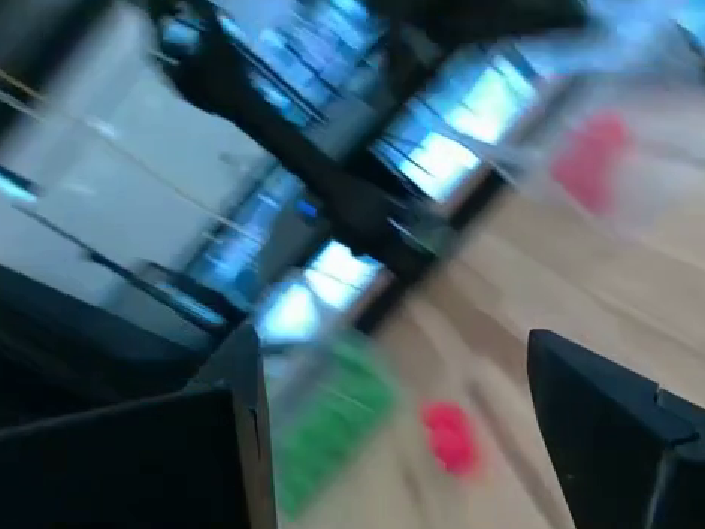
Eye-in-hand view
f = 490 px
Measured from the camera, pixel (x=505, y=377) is 45.2 centimetres away.
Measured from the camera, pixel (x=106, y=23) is 298.3 centimetres away.
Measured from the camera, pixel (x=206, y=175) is 318.5 centimetres away.
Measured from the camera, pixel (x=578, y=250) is 47.9 centimetres away.
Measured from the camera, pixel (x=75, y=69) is 301.8 centimetres away.
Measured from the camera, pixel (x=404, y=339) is 64.4 centimetres away.
